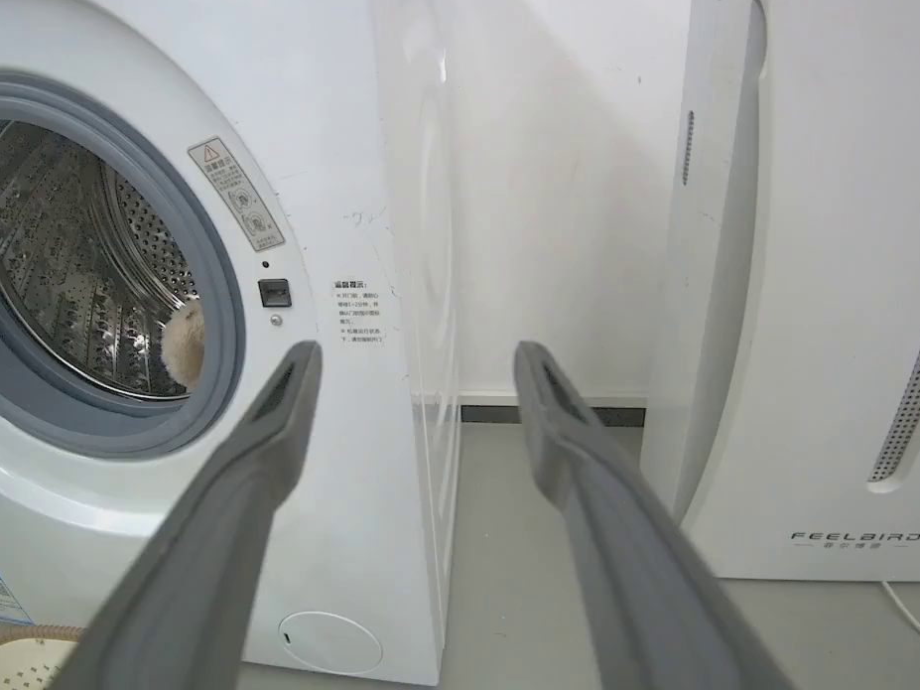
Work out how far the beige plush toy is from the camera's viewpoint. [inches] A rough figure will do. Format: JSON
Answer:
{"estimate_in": 21}
